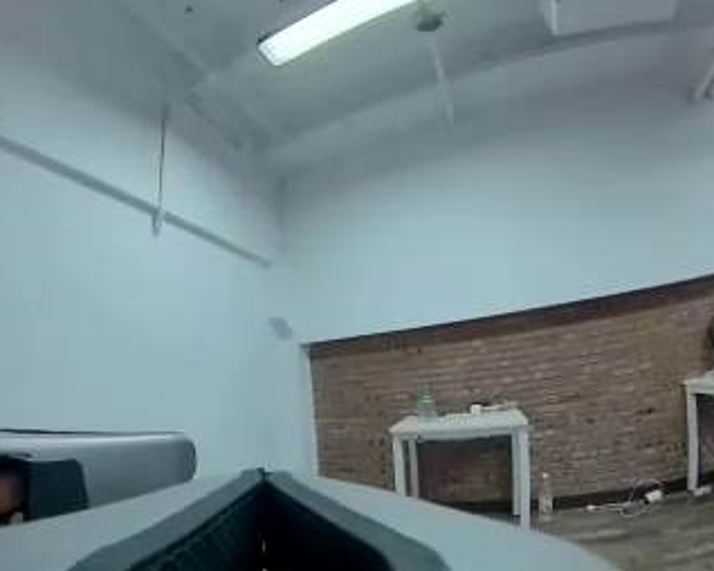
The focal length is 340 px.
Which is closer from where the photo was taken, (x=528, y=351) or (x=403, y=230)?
(x=528, y=351)

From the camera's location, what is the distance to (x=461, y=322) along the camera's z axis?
2678 millimetres

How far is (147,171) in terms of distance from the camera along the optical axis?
5.745ft

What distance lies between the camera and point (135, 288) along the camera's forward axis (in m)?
1.560

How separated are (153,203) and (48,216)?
681 millimetres

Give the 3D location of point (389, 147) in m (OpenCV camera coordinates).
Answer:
(0.326, -1.240, 3.026)

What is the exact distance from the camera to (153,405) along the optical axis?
1521 millimetres

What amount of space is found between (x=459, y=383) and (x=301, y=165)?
2.441 metres

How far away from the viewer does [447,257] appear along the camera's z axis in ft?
8.778

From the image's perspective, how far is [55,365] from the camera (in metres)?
1.049

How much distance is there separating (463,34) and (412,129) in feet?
2.986

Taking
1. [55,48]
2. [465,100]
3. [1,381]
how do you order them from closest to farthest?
[1,381] → [55,48] → [465,100]

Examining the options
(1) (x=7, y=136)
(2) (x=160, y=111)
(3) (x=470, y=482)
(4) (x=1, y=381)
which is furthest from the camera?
(3) (x=470, y=482)

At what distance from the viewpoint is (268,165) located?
10.379 ft

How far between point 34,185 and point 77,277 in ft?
1.642

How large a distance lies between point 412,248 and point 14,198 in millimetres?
2631

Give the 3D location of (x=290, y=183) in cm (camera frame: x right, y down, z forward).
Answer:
(-63.6, -104.3, 331.3)

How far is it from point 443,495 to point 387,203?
2.397 m

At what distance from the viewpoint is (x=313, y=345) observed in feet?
9.976

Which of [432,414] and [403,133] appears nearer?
[432,414]

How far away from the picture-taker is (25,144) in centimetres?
102.9

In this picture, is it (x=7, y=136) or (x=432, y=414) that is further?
(x=432, y=414)

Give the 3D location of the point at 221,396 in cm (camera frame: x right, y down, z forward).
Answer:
(-88.6, 75.4, 205.1)
